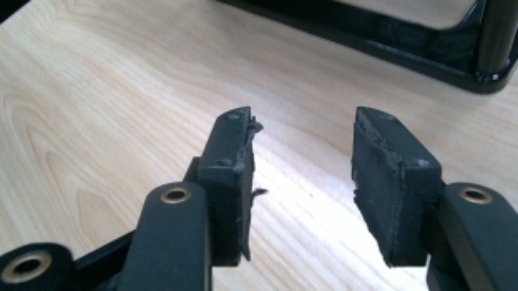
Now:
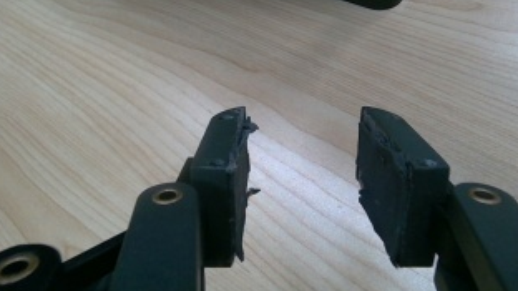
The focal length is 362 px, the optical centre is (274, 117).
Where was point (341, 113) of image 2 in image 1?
hidden
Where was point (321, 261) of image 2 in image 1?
out of view
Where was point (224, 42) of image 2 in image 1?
[321, 121]
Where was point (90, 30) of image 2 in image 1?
[189, 99]
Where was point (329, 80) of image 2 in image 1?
hidden
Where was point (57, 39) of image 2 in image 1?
[159, 106]
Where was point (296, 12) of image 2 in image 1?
[392, 92]
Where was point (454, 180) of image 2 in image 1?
out of view
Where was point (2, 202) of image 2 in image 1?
hidden
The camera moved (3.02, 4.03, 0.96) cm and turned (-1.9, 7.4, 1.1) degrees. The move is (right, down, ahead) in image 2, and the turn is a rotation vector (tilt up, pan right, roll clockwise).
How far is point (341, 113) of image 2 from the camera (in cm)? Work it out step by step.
Same point in image 1: hidden, so can't triangulate
Estimated depth ≈ 17.9 cm
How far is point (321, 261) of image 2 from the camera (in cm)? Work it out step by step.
Same point in image 1: out of view, so can't triangulate
Estimated depth ≈ 14.6 cm
